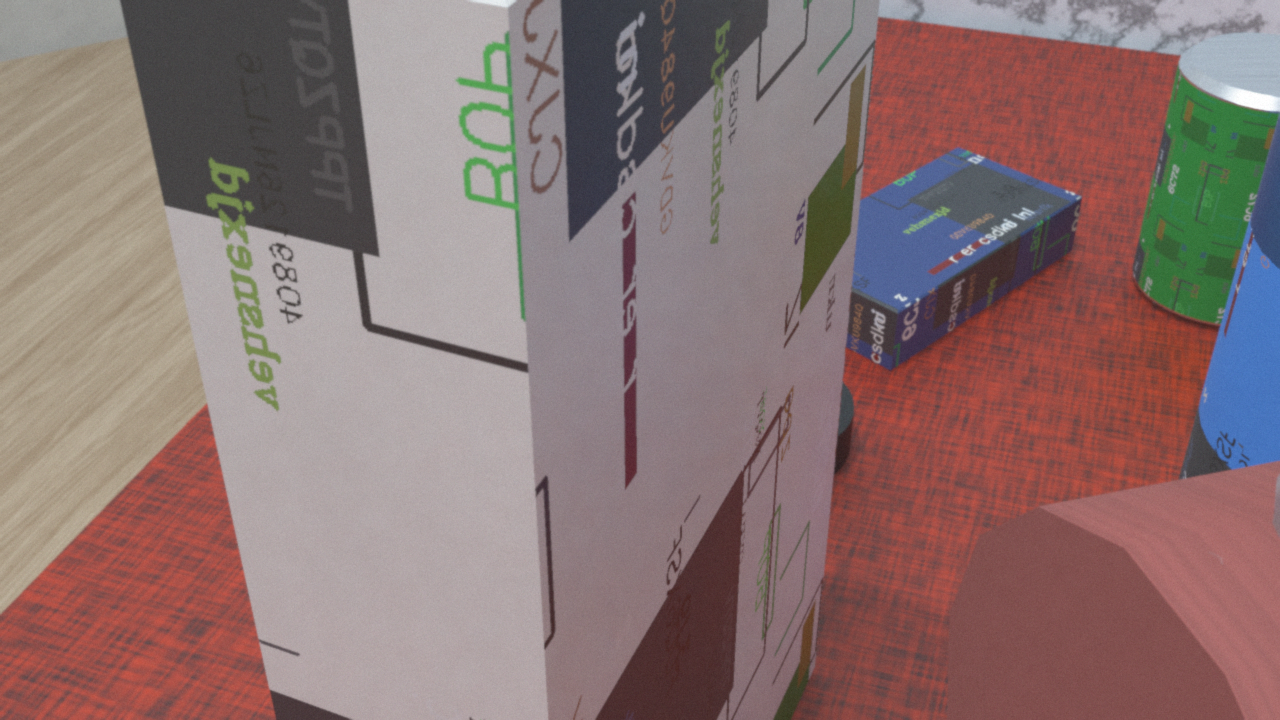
What's the straight distance from the box at x=949, y=250 over to the spot at x=133, y=470? Answer: 1.494 metres
What's the straight distance from the spot at x=456, y=50 over to the spot at x=860, y=299? Answer: 0.445 metres
What's the straight distance from the spot at x=885, y=170 over to the spot at x=1119, y=415? Answer: 0.219 metres
What's the straight distance from the spot at x=1136, y=557 over to the spot at x=162, y=347? Answer: 2.074 metres
Who is nearer to the camera, the spot at x=1119, y=415 or the spot at x=456, y=50? Answer: the spot at x=456, y=50
depth from camera for the box at x=949, y=250 Answer: 0.637 metres
Compute the depth of the spot at x=133, y=470 in camera coordinates. Answer: 1.891 metres
